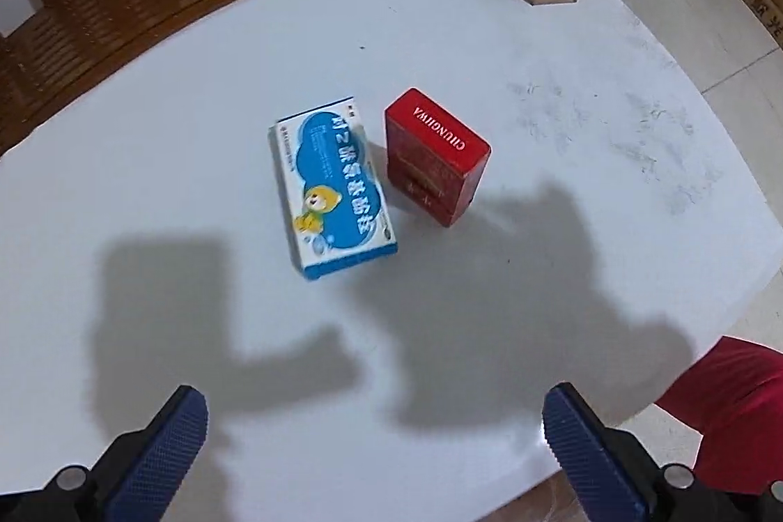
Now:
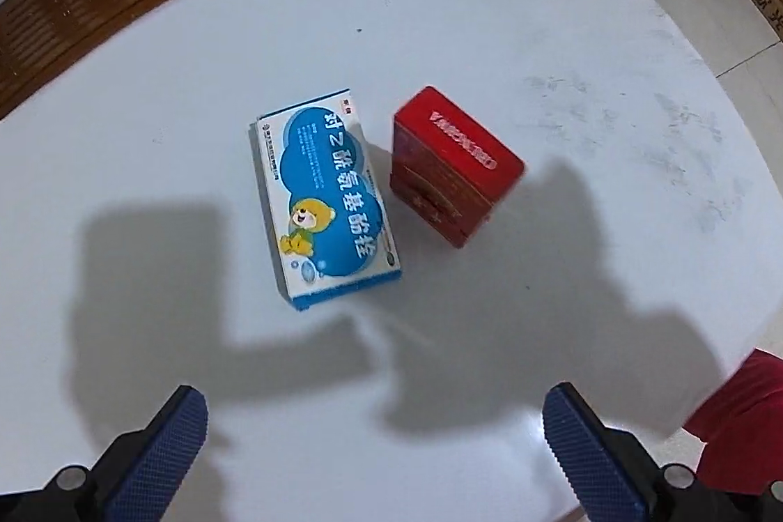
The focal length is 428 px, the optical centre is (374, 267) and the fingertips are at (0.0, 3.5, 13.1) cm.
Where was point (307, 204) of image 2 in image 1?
[318, 190]
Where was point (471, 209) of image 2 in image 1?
[451, 187]
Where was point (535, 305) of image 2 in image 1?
[515, 279]
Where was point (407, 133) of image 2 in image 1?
[395, 125]
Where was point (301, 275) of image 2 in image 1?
[312, 248]
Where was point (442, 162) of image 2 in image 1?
[422, 147]
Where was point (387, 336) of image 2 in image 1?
[384, 313]
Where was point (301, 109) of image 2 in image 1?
[312, 114]
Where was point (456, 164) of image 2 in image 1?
[433, 147]
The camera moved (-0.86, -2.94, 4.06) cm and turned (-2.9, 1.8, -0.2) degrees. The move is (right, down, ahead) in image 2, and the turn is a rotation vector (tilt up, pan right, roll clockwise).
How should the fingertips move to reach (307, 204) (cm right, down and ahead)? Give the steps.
Match in image 1: (318, 190)
Lens distortion: small
Corrected for the turn = (318, 190) rotated by (2.9, -1.8, 0.2) degrees = (304, 167)
Shift in y = 167 - 204 = -37 px
Pixels from centre = 167 - 267 = -100 px
Depth = (focal length * move down - pixels from centre * move ahead) / shift = (428 * (-2.94) - (-100) * 4.06) / (-37) = (-1258.32 - (-406)) / (-37) = -852.32 / (-37) = 23.0 cm
Right of the camera = (x - centre x) * depth / focal length = (307 - 374) * 23.0 / 428 = -3.6 cm
Down from the camera = (y - centre y) * depth / focal length = (204 - 267) * 23.0 / 428 = -3.4 cm
From the fingertips = (right, down, depth) - fingertips = (-3.6, -3.4, 23.0) - (0.0, 3.5, 13.1) = (-3.6, -6.9, 9.9) cm
Between the fingers? no
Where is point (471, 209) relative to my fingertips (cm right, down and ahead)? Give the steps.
Match in image 1: (451, 187)
Lens distortion: small
Corrected for the turn = (451, 187) rotated by (2.9, -1.8, 0.2) degrees = (438, 165)
Shift in y = 165 - 209 = -44 px
Pixels from centre = 165 - 267 = -102 px
Depth = (focal length * move down - pixels from centre * move ahead) / shift = (428 * (-2.94) - (-102) * 4.06) / (-44) = (-1258.32 - (-414.12)) / (-44) = -844.2 / (-44) = 19.2 cm
Right of the camera ≈ 4.5 cm
Down from the camera ≈ -2.7 cm
From the fingertips = (right, down, depth) - fingertips = (4.5, -2.7, 19.2) - (0.0, 3.5, 13.1) = (4.5, -6.2, 6.1) cm
Between the fingers? no
